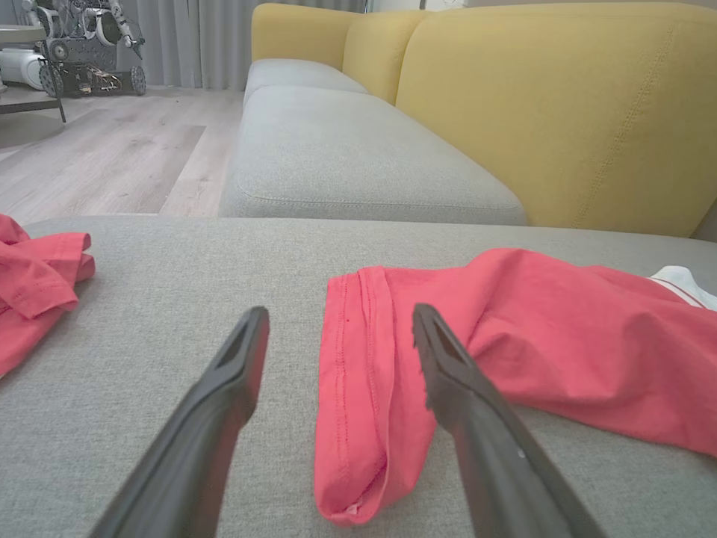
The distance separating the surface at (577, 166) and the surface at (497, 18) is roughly five hundred thirty-one millimetres.
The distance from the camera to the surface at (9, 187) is one thousand one hundred ninety-eight millimetres.
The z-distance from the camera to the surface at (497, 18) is nine hundred forty millimetres.
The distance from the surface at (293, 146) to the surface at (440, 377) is seven hundred eleven millimetres.
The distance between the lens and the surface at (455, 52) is one thousand ninety-two millimetres.
